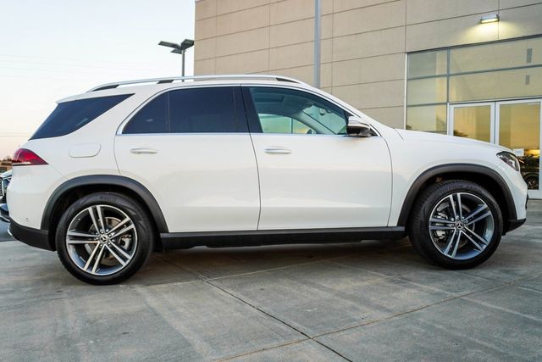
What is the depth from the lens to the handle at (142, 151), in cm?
343.1
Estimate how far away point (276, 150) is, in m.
3.47
